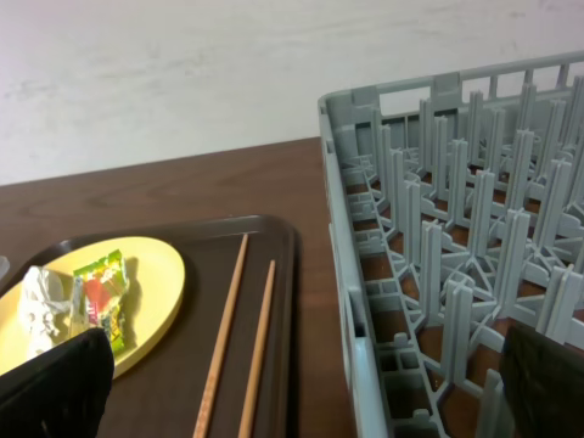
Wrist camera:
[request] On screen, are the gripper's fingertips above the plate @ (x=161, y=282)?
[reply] no
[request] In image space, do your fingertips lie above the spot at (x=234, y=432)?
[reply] yes
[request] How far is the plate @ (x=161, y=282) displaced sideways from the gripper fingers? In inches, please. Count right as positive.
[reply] -5
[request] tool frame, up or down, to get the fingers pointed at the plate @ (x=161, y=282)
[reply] down
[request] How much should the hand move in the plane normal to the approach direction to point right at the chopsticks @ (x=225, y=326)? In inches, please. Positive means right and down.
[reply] (-2, 5)
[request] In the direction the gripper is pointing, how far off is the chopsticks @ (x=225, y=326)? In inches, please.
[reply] 7
